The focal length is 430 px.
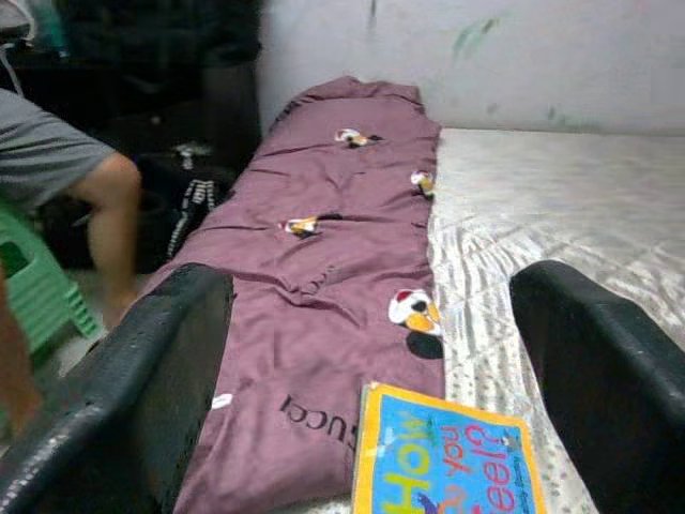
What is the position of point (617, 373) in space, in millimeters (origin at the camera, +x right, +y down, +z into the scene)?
(42, 18, 66)

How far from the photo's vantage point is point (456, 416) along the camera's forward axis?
0.458 m

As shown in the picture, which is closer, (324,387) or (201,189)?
(324,387)

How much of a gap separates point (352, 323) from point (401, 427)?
175mm

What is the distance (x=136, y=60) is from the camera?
1.050 metres

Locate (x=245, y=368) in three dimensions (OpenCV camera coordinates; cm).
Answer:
(-11.4, 13.7, 51.4)

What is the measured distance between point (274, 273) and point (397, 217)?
0.902 feet

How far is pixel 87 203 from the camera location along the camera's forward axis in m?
0.972

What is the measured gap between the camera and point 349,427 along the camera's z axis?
16.38 inches

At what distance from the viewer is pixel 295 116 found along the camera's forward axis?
1.273m

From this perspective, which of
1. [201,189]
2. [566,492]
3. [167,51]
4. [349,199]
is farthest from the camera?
[201,189]

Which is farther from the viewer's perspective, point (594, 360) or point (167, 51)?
point (167, 51)

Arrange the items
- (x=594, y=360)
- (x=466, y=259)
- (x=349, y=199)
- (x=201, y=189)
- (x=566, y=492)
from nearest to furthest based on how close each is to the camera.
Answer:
(x=594, y=360) → (x=566, y=492) → (x=466, y=259) → (x=349, y=199) → (x=201, y=189)

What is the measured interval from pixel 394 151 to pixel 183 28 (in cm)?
57.0

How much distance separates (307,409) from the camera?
419mm

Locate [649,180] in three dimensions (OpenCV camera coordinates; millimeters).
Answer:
(718, -168, 1020)

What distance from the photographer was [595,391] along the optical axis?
0.237ft

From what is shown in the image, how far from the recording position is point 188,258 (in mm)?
738

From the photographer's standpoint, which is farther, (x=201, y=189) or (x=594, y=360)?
(x=201, y=189)

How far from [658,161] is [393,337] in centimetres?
100.1

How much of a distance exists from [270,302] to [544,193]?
0.676 metres

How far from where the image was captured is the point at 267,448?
37.8cm

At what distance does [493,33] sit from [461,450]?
1206 mm
